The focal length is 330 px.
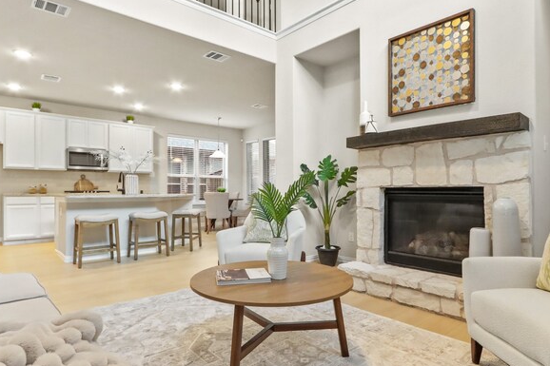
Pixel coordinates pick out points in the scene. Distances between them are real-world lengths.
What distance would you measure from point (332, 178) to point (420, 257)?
1425 mm

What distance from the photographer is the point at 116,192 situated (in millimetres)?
7282

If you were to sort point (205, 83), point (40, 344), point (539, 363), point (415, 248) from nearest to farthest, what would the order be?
point (40, 344) < point (539, 363) < point (415, 248) < point (205, 83)

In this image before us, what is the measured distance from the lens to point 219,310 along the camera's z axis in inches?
106

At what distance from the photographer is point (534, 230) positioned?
243 centimetres

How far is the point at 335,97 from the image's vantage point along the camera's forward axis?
446 centimetres

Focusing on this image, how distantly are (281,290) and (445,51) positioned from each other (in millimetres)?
2562

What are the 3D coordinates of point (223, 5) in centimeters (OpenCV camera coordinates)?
(-96, -329, 606)

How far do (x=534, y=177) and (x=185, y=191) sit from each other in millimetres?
7685

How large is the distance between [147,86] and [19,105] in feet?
8.83

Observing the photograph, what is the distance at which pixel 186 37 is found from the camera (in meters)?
3.85

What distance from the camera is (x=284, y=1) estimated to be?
4.70 metres

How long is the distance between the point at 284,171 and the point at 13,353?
375 cm

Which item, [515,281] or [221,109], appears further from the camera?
[221,109]

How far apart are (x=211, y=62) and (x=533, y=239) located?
13.5 ft

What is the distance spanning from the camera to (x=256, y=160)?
9432 millimetres

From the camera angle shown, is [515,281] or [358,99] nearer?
[515,281]

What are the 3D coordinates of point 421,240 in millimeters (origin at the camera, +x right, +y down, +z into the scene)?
(1421, 563, 3215)

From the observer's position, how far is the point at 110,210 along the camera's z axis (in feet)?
15.9

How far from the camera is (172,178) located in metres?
8.54

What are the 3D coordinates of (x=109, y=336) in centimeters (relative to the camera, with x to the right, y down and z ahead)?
(-111, 103, 223)

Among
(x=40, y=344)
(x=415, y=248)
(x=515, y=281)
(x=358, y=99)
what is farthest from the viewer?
(x=358, y=99)

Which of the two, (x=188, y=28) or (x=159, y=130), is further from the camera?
(x=159, y=130)
